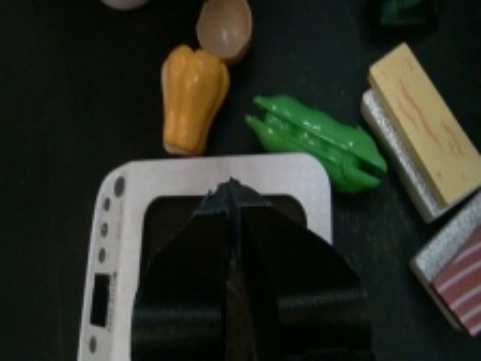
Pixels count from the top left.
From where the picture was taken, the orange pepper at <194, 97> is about 25 cm away.
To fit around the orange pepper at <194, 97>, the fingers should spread 5 cm.
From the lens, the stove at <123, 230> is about 26 cm away.
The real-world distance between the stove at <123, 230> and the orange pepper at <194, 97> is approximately 9 cm.
